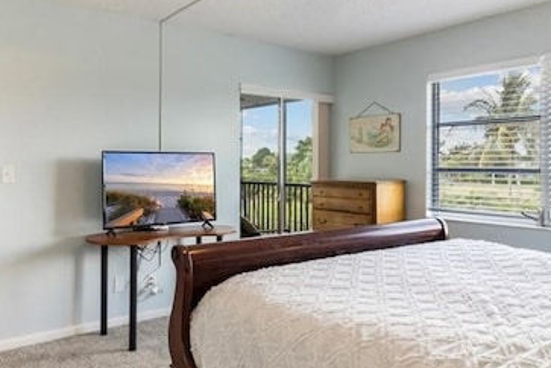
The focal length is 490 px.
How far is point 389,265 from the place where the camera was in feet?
7.47

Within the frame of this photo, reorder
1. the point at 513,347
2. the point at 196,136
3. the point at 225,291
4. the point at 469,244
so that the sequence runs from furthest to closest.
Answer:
the point at 196,136, the point at 469,244, the point at 225,291, the point at 513,347

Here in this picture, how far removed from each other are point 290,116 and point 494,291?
137 inches

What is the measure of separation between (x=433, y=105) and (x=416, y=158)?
0.49 metres

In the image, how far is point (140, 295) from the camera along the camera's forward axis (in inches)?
154

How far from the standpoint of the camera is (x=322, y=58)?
204 inches

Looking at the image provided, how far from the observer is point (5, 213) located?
3189mm

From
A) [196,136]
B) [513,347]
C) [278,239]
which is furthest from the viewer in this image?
[196,136]

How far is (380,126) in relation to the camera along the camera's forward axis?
4841 millimetres

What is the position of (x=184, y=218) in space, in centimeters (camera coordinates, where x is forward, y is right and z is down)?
(377, -72, 27)

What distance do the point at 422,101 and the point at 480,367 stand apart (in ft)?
11.7

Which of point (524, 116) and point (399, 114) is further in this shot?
point (399, 114)

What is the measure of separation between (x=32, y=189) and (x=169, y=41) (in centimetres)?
162

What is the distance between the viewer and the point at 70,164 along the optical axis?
3.49m

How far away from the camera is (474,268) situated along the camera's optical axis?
2.27 meters

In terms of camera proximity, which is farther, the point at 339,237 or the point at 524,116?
the point at 524,116

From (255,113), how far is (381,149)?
1307mm

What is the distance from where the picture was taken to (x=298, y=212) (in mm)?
5224

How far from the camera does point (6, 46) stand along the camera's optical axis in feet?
10.4

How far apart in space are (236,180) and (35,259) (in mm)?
1865

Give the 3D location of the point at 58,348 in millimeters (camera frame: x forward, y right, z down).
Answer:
(3213, -1477, 1118)

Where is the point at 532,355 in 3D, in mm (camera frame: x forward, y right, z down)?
(1305, 638, 429)

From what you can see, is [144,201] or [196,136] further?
[196,136]
